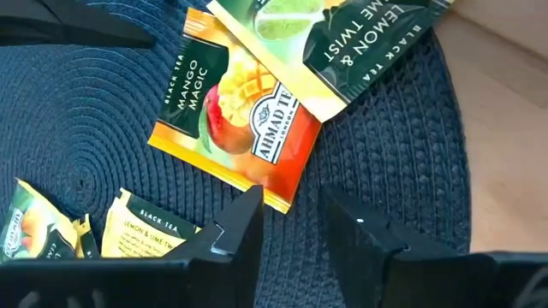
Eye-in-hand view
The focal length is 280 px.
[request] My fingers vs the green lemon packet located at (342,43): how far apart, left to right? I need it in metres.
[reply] 0.014 m right.
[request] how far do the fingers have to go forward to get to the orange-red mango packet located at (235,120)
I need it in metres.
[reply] About 0.017 m along the axis.
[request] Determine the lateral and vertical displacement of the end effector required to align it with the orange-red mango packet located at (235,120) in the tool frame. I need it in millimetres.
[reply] Move the gripper 26 mm left and 28 mm up.
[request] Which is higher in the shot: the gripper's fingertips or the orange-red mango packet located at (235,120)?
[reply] In the shot, the orange-red mango packet located at (235,120) appears higher than the gripper's fingertips.
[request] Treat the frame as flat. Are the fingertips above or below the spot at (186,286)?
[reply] In the frame, the fingertips are above the spot at (186,286).
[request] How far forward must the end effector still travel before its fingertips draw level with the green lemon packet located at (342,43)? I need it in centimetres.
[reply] About 0.9 cm.
